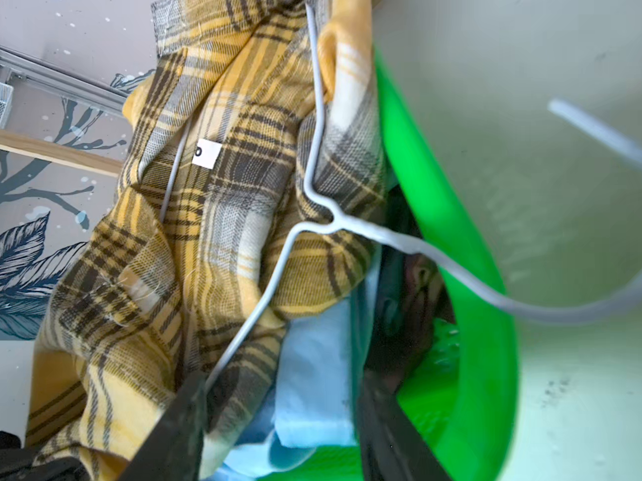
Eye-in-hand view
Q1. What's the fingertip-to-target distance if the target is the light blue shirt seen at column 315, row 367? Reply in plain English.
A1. Distance from the fingertips to the light blue shirt seen at column 315, row 367: 6.4 centimeters.

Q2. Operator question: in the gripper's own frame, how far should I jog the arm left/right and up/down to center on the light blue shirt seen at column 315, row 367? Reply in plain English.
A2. It's 1.6 centimeters to the right and 4.5 centimeters down.

